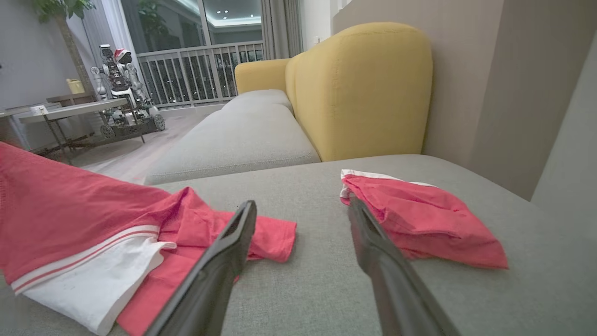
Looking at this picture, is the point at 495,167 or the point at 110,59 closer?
the point at 495,167

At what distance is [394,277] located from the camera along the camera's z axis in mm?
66

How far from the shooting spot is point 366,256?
7.9 centimetres

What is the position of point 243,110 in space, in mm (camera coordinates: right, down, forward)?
(-312, -322, 1316)

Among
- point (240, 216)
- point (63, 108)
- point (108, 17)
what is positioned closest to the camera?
point (240, 216)

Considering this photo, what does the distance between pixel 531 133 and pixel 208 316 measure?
754 millimetres

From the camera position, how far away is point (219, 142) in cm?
79.6

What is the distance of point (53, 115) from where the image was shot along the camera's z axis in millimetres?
1703

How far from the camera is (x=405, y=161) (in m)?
0.527

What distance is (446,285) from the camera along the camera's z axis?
22.4 cm

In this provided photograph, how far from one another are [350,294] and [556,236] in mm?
278

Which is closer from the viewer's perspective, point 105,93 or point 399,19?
point 399,19

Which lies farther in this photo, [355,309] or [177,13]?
[177,13]

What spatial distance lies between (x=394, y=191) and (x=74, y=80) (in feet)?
12.001

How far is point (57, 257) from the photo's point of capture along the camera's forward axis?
0.263m

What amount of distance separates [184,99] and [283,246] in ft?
13.554

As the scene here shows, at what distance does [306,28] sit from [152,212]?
306.2 centimetres

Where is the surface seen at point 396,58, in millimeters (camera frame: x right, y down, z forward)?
(252, -277, 582)

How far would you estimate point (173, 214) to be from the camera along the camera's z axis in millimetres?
335

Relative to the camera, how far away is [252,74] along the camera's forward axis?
2627 mm

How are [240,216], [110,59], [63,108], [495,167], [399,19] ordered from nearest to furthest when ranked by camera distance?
[240,216] → [495,167] → [399,19] → [63,108] → [110,59]

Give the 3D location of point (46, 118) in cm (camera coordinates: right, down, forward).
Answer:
(-192.2, -36.8, 166.2)

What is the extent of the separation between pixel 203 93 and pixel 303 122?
3236 mm
